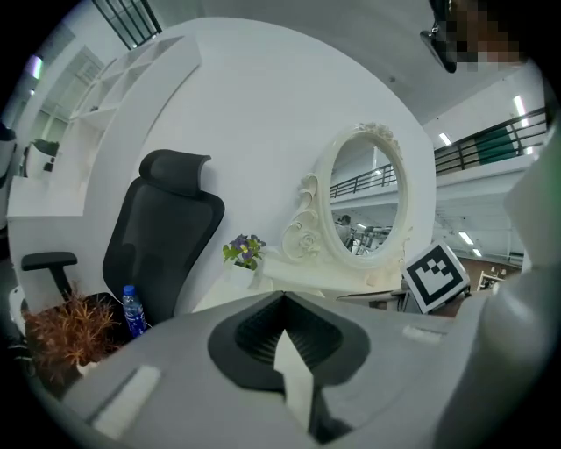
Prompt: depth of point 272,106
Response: About 20.1 inches.

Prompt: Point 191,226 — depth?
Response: About 15.0 inches.

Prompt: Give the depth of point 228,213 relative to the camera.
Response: About 20.0 inches.

